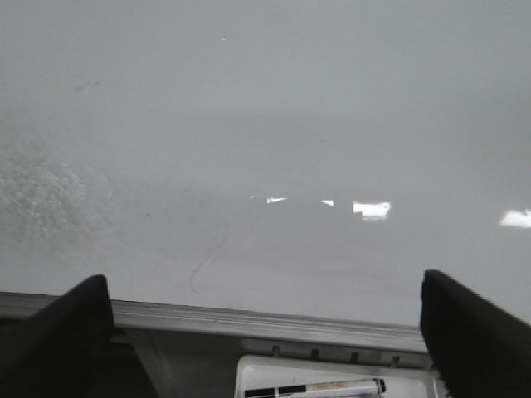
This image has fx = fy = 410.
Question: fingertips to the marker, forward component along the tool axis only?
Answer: 22.0 centimeters.

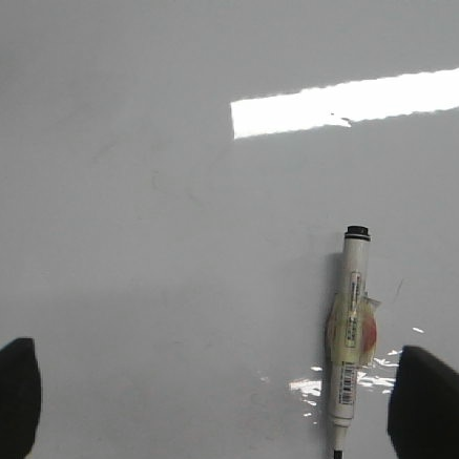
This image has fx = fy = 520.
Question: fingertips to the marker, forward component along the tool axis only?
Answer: 16.6 centimeters.

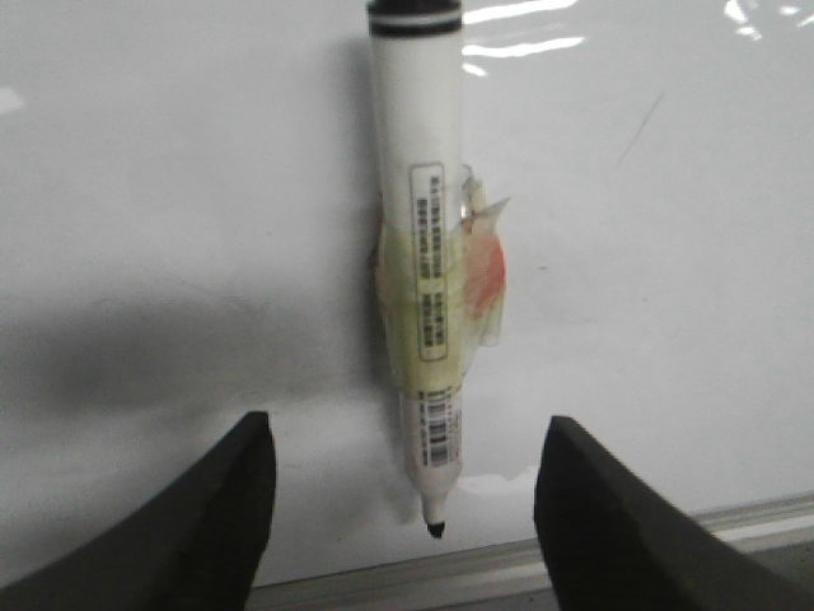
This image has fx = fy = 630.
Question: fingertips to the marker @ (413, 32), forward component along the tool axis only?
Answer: 0.5 centimeters.

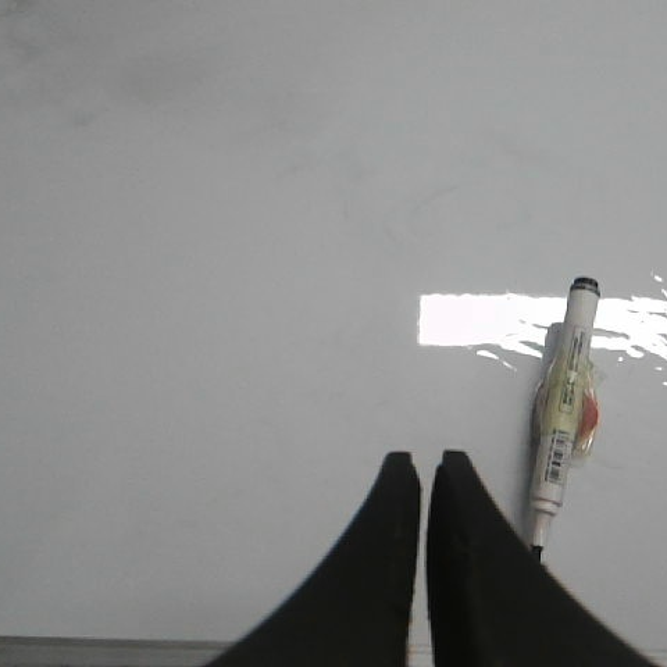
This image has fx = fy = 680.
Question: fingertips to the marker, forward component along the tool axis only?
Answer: 18.0 centimeters.

